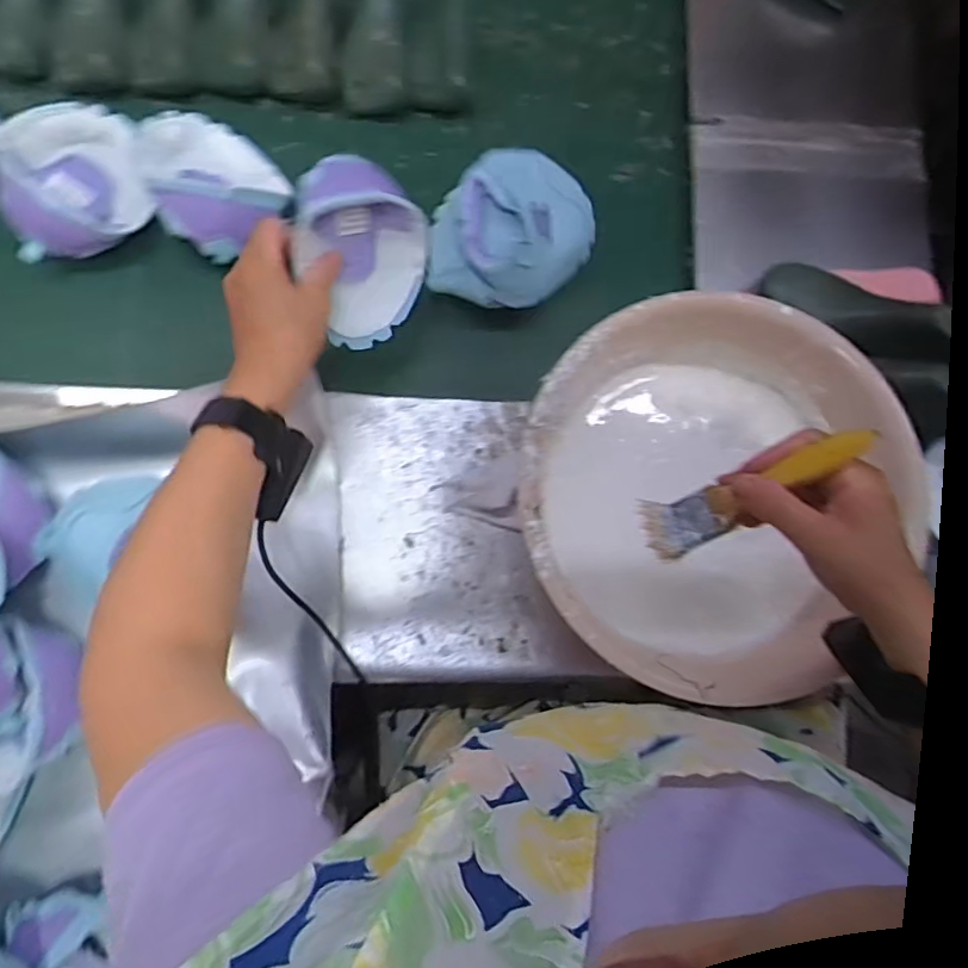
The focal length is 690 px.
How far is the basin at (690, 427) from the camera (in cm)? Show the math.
Edges: (722, 293), (722, 706)
True size ≈ 34.3 cm
Size in the image = 706 - 293 = 413 px
Depth = focal length * true size / size in the image = 690 * 34.3 / 413 = 57.3 cm
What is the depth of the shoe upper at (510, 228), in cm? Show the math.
Edges: (430, 228), (596, 228)
True size ≈ 15.3 cm
Size in the image = 596 - 430 = 166 px
Depth = focal length * true size / size in the image = 690 * 15.3 / 166 = 63.6 cm
